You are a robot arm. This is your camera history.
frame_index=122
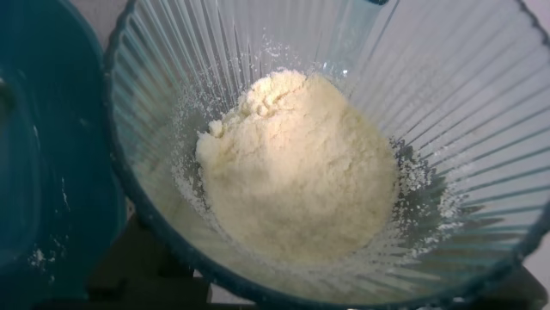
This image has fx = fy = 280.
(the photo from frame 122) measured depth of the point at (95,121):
180 mm
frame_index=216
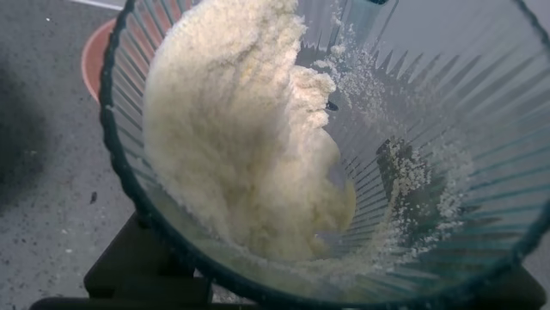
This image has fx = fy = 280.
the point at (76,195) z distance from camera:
244 mm
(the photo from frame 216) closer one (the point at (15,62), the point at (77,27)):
The point at (15,62)
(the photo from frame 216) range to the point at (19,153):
244 mm
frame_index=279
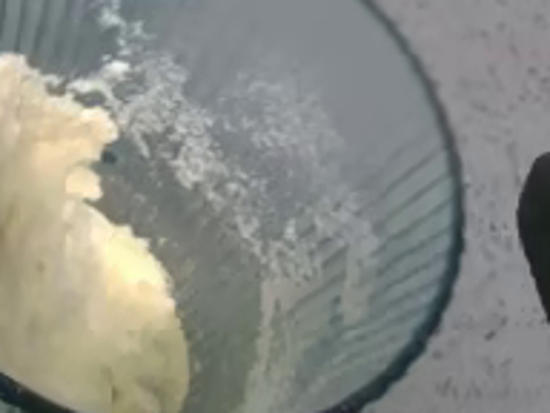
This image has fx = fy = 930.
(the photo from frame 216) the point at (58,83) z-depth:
286 mm
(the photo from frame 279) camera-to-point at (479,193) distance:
287 mm
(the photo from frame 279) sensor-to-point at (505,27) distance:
324 mm
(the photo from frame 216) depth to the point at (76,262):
221 mm
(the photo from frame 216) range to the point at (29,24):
306 mm
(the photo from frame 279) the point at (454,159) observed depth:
152 mm
